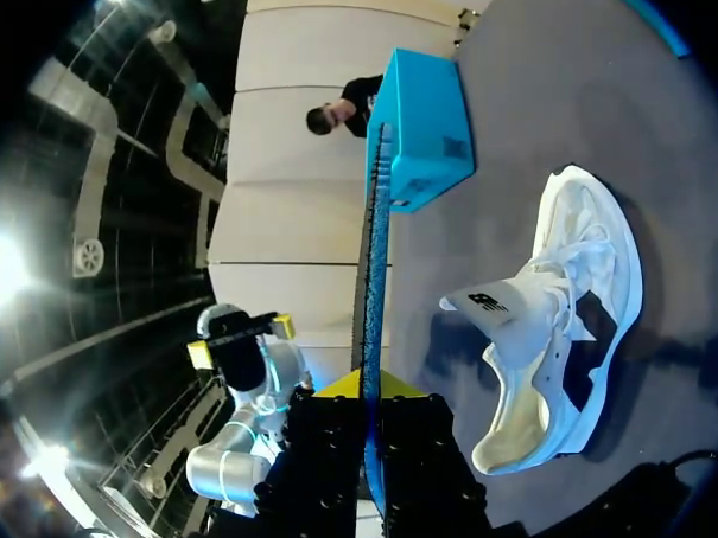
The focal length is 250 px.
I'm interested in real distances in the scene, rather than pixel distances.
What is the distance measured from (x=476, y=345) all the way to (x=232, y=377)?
1.269ft

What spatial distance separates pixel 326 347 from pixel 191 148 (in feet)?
16.539

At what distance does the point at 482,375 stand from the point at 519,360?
29.2cm

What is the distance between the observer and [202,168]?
451.8 centimetres

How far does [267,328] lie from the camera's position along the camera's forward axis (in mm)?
309

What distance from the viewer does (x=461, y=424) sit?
1.263ft

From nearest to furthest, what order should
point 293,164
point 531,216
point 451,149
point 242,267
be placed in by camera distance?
point 531,216 → point 451,149 → point 242,267 → point 293,164

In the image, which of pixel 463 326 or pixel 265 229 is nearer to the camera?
pixel 463 326

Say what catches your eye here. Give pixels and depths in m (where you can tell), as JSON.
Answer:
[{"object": "shoe", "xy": [556, 320], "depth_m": 0.125}, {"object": "insole", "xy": [372, 249]}]

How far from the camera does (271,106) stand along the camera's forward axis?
157.1cm

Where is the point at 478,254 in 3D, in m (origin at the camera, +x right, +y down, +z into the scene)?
(0.202, -0.027, 0.388)

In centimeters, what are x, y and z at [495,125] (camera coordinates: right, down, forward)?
(21.4, -23.5, 30.8)

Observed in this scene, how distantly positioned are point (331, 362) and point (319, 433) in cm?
206.1

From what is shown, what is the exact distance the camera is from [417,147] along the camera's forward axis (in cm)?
36.9

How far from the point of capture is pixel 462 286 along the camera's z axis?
0.442m

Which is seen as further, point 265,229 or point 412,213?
point 265,229

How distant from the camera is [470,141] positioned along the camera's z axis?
383 millimetres

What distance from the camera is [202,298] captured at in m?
4.963
